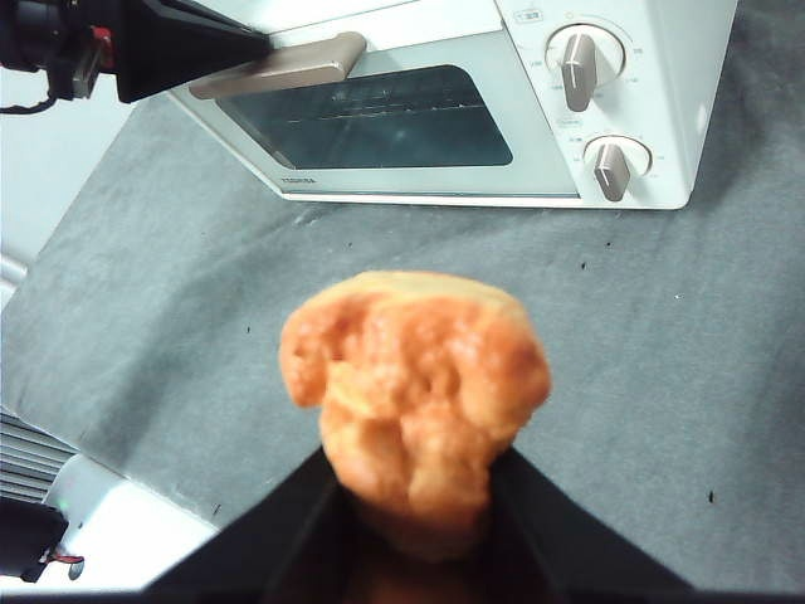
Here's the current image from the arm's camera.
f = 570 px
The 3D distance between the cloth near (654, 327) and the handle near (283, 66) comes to 27cm.
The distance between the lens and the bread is 9cm.
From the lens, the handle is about 33cm away.
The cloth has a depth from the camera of 35cm.
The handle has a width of 2cm.
